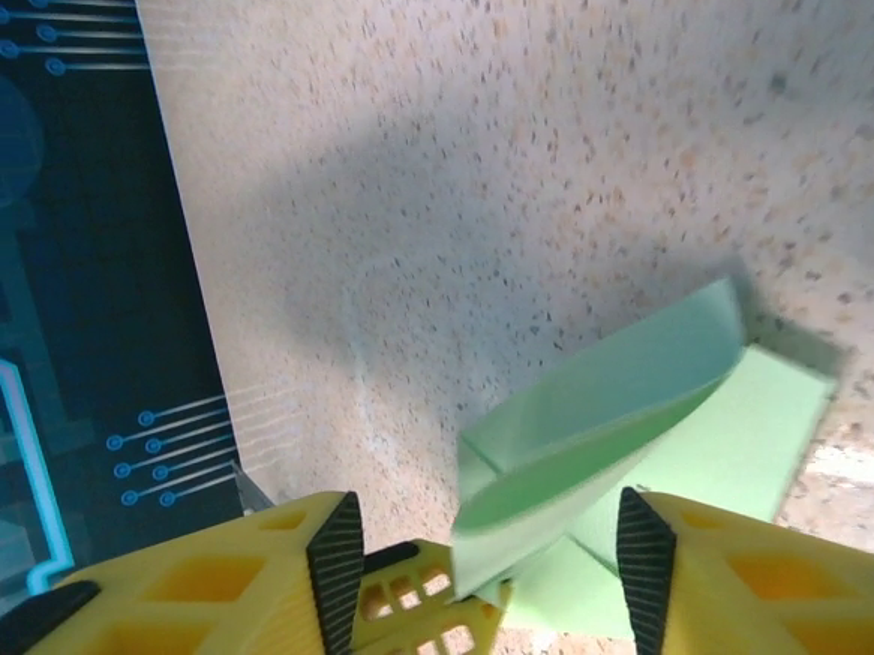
Is 0.042 metres more than the distance from the fingertips to the bowed paper located at <645, 385>?

Nope

